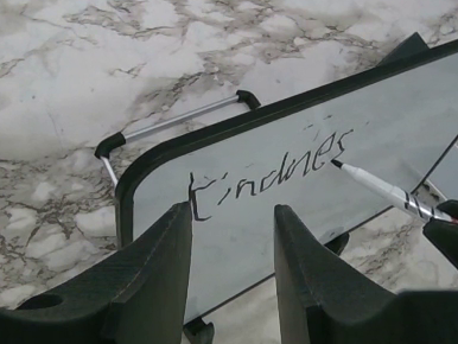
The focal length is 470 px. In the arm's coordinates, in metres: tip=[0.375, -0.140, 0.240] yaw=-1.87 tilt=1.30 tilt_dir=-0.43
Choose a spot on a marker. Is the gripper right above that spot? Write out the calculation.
Marker: pixel (400, 198)
Where the gripper would land: (113, 288)
Error right in the picture ≈ 0.118 m
Error up in the picture ≈ 0.035 m
Picture right, in the arm's axes = (cos(yaw), sin(yaw)) = (cos(-1.87), sin(-1.87)) = (-0.295, -0.956)
Picture up, in the arm's axes = (-sin(yaw), cos(yaw)) = (0.956, -0.295)
Move = error right × picture right + error up × picture up = 0.118 × (-0.295, -0.956) + 0.035 × (0.956, -0.295) = (-0.001, -0.123) m
New position = tip + move = (0.375, -0.140) + (-0.001, -0.123) = (0.374, -0.263) m
Length of the move = √((-0.001)² + (-0.123)²) = 0.123 m
Lined up (within 0.02 m)? 0.123 ≥ 0.02, so no
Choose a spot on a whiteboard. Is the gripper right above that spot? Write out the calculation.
Whiteboard: pixel (389, 120)
Where the gripper would land: (113, 288)
Error right in the picture ≈ 0.114 m
Error up in the picture ≈ 0.079 m
Picture right, in the arm's axes = (cos(yaw), sin(yaw)) = (cos(-1.87), sin(-1.87)) = (-0.295, -0.956)
Picture up, in the arm's axes = (-sin(yaw), cos(yaw)) = (0.956, -0.295)
Move = error right × picture right + error up × picture up = 0.114 × (-0.295, -0.956) + 0.079 × (0.956, -0.295) = (0.042, -0.132) m
New position = tip + move = (0.375, -0.140) + (0.042, -0.132) = (0.417, -0.272) m
Length of the move = √(0.042² + (-0.132)²) = 0.139 m
Lined up (within 0.02 m)? 0.139 ≥ 0.02, so no
